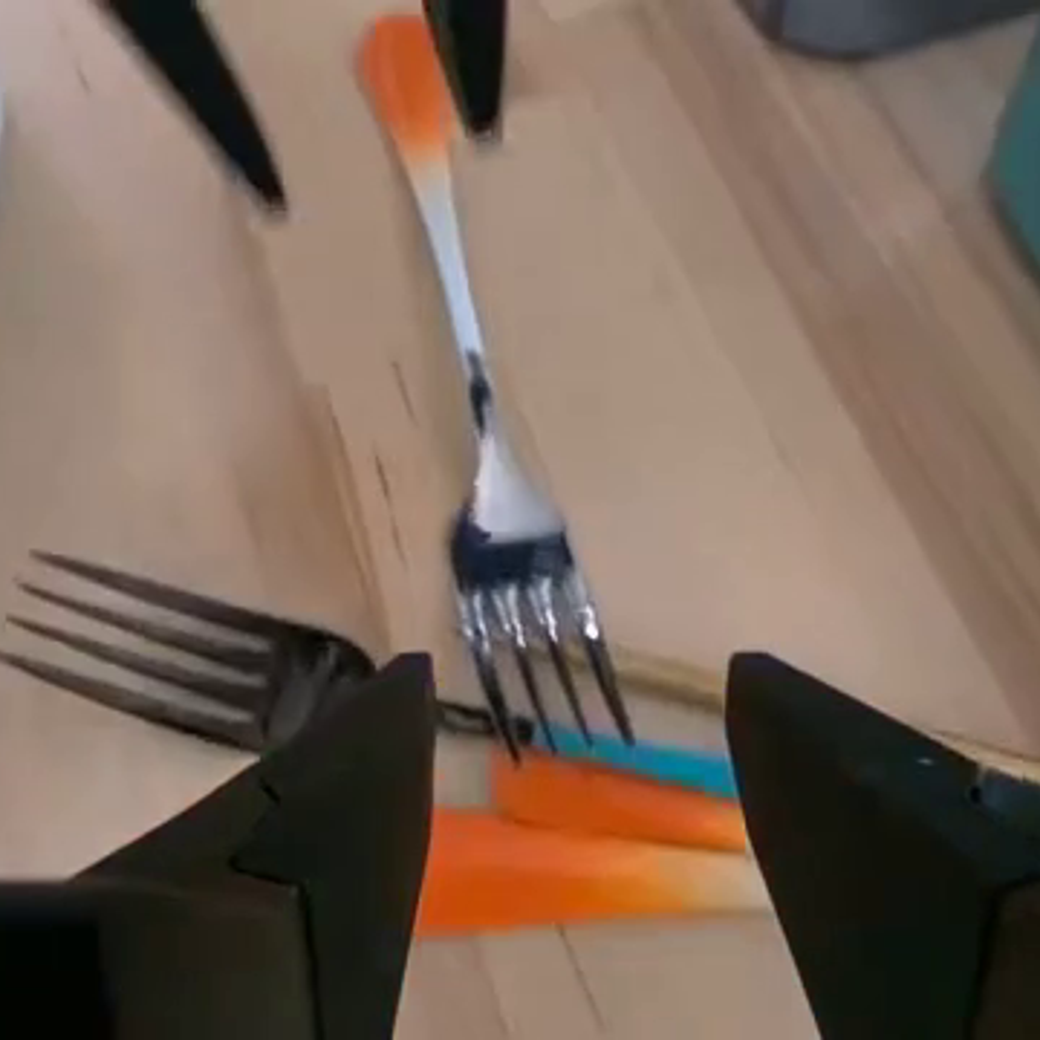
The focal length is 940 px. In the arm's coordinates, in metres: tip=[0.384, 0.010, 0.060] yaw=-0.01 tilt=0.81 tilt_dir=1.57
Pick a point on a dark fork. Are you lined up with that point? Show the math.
Dark fork: at (273, 668)
Spot straight below the gripper: (571, 790)
Gap right in the image ≈ -0.056 m
Gap up in the image ≈ 0.022 m
Image right, in the arm's axes = (cos(yaw), sin(yaw)) = (cos(-0.01), sin(-0.01)) = (1.000, -0.010)
Image up, in the arm's axes = (-sin(yaw), cos(yaw)) = (0.010, 1.000)
Move = gap right · image right + gap up · image up = -0.056 · (1.000, -0.010) + 0.022 · (0.010, 1.000) = (-0.056, 0.023) m
Goal = tip + move = (0.384, 0.010) + (-0.056, 0.023) = (0.328, 0.033) m
Distance to move = √((-0.056)² + 0.023²) = 0.061 m
Lined up (within 0.02 m)? 0.061 ≥ 0.02, so no
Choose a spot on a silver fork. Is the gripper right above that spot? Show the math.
Silver fork: at (524, 602)
Spot straight below the gripper: (571, 790)
Gap right in the image ≈ -0.008 m
Gap up in the image ≈ 0.036 m
Image right, in the arm's axes = (cos(yaw), sin(yaw)) = (cos(-0.01), sin(-0.01)) = (1.000, -0.010)
Image up, in the arm's axes = (-sin(yaw), cos(yaw)) = (0.010, 1.000)
Move = gap right · image right + gap up · image up = -0.008 · (1.000, -0.010) + 0.036 · (0.010, 1.000) = (-0.008, 0.036) m
Goal = tip + move = (0.384, 0.010) + (-0.008, 0.036) = (0.376, 0.046) m
Distance to move = √((-0.008)² + 0.036²) = 0.037 m
Lined up (within 0.02 m)? 0.037 ≥ 0.02, so no
